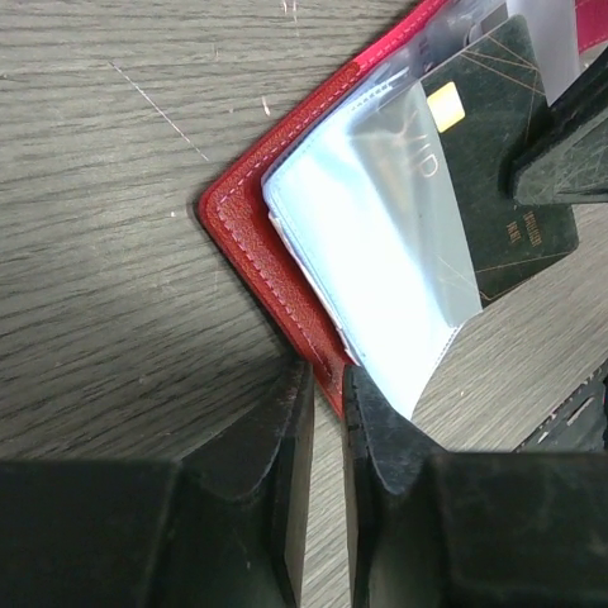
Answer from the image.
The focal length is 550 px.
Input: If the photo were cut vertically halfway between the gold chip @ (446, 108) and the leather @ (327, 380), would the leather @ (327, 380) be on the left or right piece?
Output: left
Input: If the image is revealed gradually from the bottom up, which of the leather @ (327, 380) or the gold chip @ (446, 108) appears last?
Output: the gold chip
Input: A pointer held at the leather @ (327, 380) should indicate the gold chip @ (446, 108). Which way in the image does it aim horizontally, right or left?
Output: right
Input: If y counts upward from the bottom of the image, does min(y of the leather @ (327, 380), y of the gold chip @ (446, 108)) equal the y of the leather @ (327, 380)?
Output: yes
